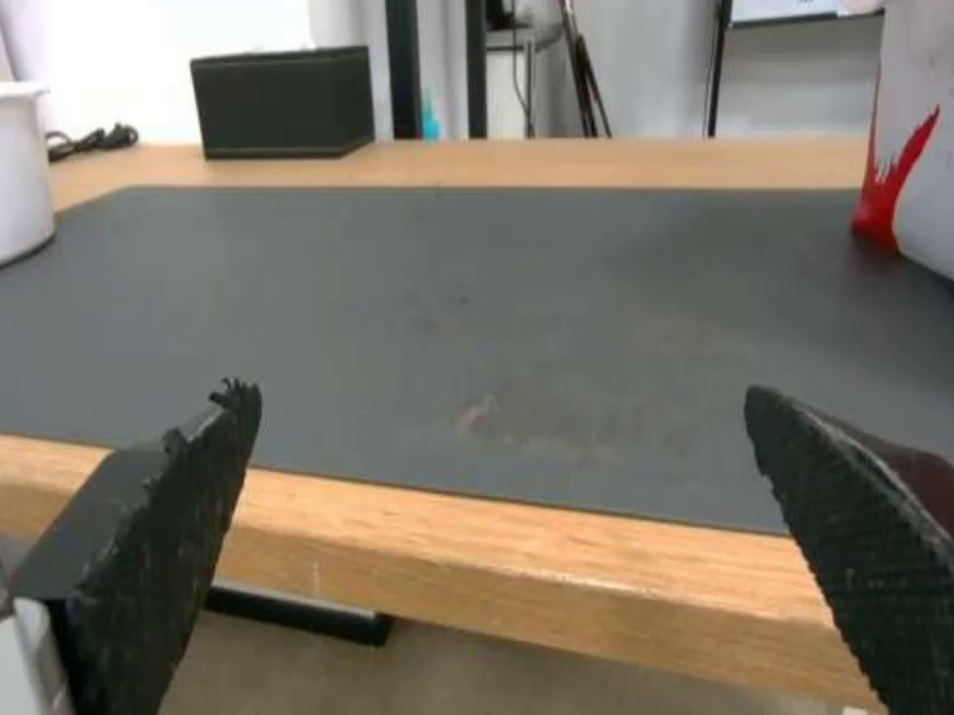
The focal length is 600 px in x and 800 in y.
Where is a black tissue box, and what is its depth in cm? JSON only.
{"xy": [270, 105], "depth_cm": 74.0}
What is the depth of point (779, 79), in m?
2.654
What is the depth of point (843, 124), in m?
2.651
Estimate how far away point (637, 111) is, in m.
2.859
